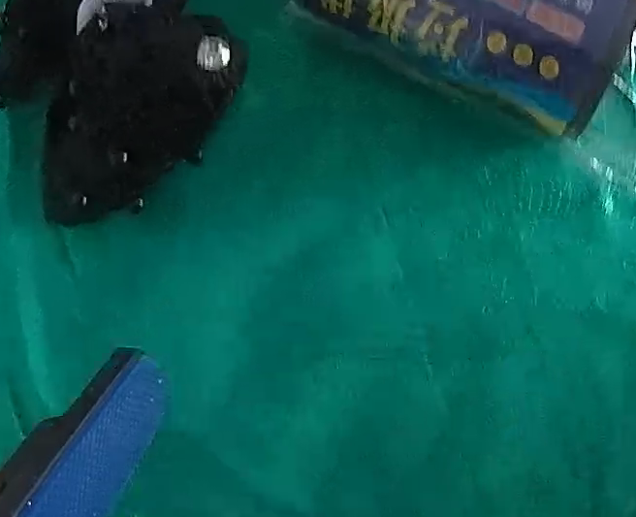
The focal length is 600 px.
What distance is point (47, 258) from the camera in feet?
0.527

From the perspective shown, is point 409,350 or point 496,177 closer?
point 409,350

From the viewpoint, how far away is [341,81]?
19.4cm

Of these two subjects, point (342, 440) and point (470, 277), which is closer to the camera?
point (342, 440)

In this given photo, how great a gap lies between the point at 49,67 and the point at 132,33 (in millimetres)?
45

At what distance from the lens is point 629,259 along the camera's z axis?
0.560ft

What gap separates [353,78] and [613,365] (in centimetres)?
12.5

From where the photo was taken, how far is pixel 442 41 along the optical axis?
6.39 inches

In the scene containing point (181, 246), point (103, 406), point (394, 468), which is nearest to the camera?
point (103, 406)

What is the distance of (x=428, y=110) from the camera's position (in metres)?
0.191

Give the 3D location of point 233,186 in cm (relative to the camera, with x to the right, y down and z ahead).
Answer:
(-2.5, -2.1, 17.4)

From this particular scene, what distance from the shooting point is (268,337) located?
0.511ft

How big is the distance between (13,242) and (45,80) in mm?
62

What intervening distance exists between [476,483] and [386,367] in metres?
0.039

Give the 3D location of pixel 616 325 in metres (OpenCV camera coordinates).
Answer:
(0.087, 0.022, 0.161)

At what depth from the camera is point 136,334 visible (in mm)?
154

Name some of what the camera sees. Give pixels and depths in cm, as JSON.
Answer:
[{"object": "green tablecloth", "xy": [404, 291], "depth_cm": 16.3}, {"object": "blue plastic-wrapped soft pack", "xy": [461, 10], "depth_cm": 15.2}]

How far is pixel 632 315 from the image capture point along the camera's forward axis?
6.39 inches
